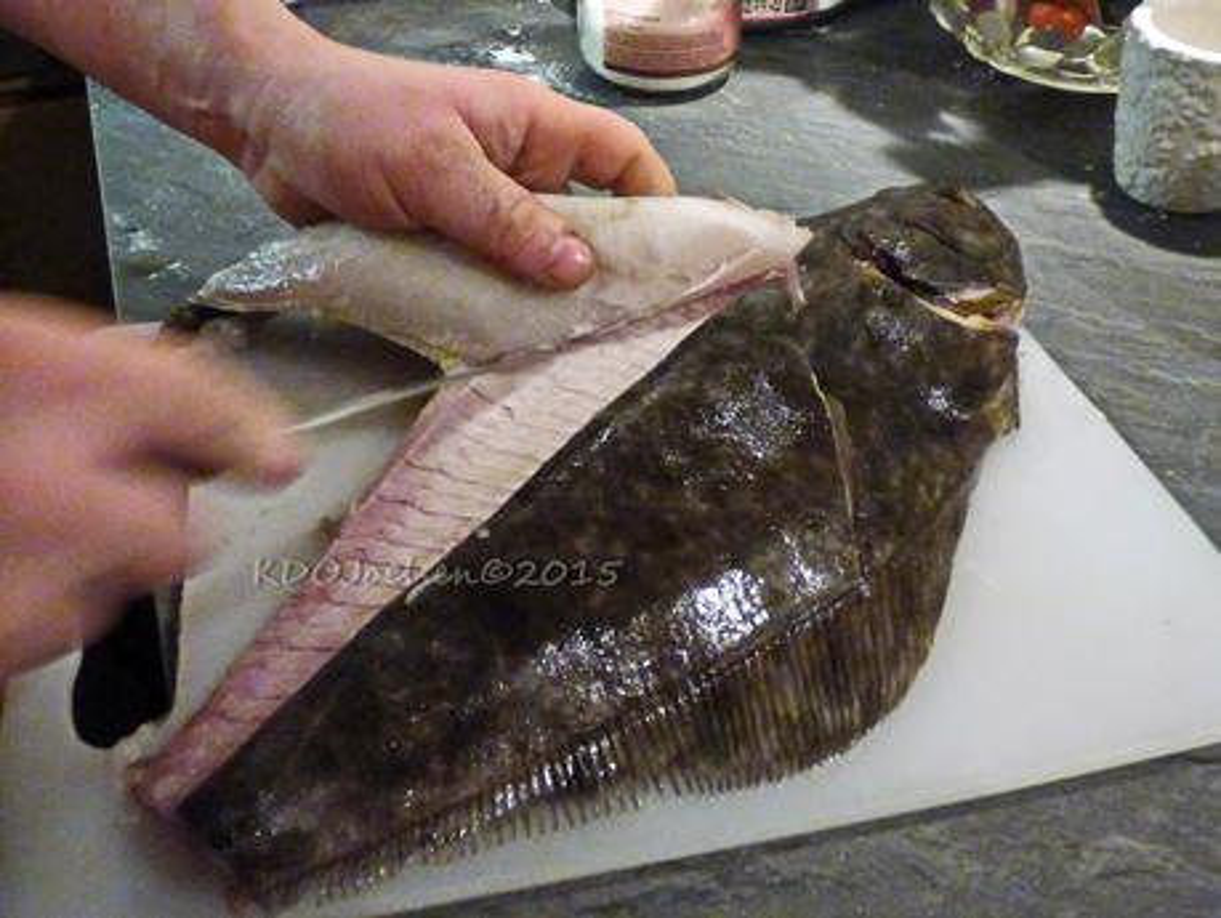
<question>the depth at the whole flounder located at [663, 578]?
(A) 429.9 cm (B) 93.6 cm (C) 200.6 cm (D) 921.3 cm</question>
<answer>B</answer>
